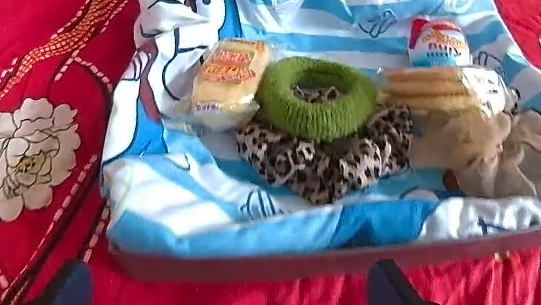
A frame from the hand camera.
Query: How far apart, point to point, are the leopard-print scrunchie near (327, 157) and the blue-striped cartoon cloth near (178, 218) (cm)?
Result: 8.9cm.
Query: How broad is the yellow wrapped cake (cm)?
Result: 3.7cm.
